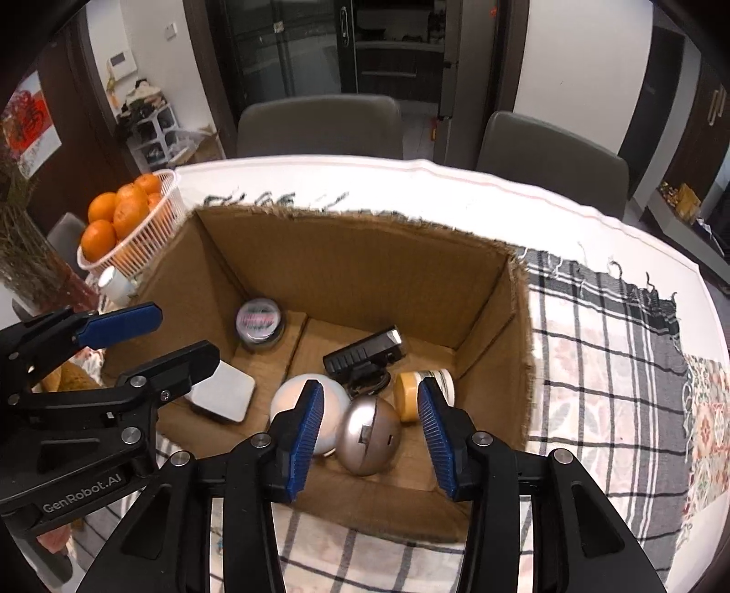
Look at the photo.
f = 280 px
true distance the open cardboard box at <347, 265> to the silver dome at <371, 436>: 124mm.
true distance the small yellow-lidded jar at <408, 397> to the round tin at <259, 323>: 154mm.
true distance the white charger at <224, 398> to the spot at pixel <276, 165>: 460mm.
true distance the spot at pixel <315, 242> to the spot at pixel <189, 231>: 103mm.
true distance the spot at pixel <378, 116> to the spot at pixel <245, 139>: 302mm.
